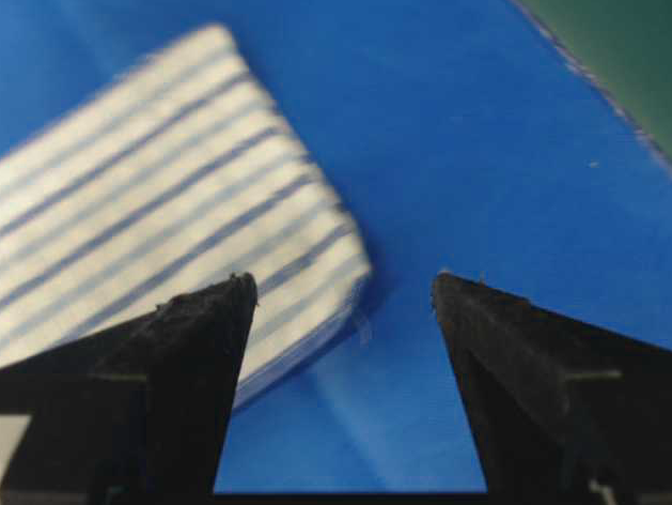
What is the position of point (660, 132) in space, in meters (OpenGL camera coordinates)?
(0.137, 0.051, -0.295)

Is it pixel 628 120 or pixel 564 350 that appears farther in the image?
pixel 628 120

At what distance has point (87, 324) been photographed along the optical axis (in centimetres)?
26.7

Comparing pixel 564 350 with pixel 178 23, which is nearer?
pixel 564 350

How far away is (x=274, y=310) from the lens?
10.57 inches

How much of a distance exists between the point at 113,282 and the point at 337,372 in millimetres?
95

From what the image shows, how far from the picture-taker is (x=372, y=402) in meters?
0.258

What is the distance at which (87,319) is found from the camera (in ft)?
0.879

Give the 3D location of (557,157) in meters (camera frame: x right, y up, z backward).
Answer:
(0.092, 0.039, -0.291)

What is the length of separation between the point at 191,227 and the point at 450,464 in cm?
13.6

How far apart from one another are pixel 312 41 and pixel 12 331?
0.175m

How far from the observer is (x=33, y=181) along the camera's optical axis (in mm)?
288

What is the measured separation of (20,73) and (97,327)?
124 mm

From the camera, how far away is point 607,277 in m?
0.273

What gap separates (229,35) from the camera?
1.023ft

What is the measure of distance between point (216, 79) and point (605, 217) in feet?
0.569

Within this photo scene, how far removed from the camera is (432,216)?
0.282 metres

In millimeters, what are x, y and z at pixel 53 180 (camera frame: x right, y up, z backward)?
(-117, 30, -288)

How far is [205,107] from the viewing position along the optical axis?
0.299 m

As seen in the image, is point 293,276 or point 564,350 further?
point 293,276
